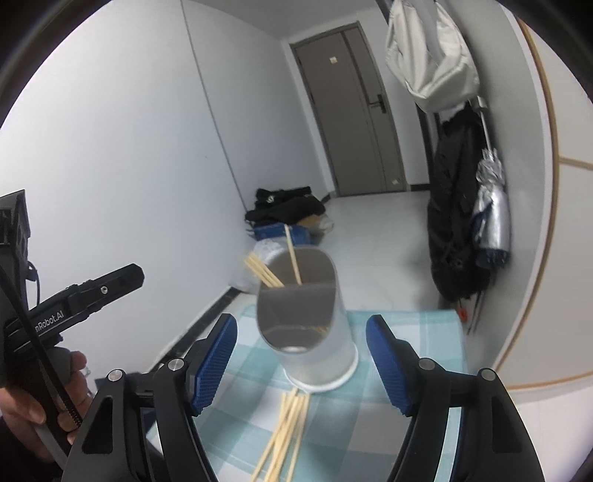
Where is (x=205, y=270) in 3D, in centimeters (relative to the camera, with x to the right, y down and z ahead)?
(-55.2, 7.1, 121.2)

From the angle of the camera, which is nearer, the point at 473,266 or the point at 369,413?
the point at 369,413

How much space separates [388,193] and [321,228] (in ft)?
3.602

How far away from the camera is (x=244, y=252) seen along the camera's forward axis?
1486 mm

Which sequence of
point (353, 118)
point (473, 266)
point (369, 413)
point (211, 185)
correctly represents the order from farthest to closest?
point (353, 118)
point (211, 185)
point (473, 266)
point (369, 413)

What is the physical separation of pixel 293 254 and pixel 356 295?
863 mm

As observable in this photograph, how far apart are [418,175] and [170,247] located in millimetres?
2371

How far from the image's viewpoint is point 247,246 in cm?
151.0

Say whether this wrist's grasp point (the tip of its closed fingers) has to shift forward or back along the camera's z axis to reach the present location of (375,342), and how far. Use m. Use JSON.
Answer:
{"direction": "back", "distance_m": 0.031}

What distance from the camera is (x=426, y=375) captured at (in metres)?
0.065

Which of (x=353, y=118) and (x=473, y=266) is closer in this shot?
(x=473, y=266)

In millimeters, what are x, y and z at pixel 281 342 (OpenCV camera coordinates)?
(-26, 103, 267)

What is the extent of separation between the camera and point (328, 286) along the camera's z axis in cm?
26.4

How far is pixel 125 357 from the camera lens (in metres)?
0.762

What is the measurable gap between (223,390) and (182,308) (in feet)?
2.985

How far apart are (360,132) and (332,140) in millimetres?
350

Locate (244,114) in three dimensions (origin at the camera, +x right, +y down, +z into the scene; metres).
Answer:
(-0.441, -1.073, 1.434)

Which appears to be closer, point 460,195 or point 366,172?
point 460,195

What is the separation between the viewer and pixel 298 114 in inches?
82.77

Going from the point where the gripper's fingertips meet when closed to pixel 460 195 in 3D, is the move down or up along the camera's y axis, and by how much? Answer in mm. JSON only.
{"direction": "up", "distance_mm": 163}

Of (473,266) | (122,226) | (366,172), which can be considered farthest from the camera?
(366,172)

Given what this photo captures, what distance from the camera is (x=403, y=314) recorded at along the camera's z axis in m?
0.371

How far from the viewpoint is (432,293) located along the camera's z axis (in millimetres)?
930

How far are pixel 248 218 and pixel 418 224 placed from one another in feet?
4.002

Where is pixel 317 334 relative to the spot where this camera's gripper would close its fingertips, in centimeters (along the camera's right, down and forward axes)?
(1.5, 4.9, 11.9)

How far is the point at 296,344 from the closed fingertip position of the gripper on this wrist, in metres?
0.149

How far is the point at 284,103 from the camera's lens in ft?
6.192
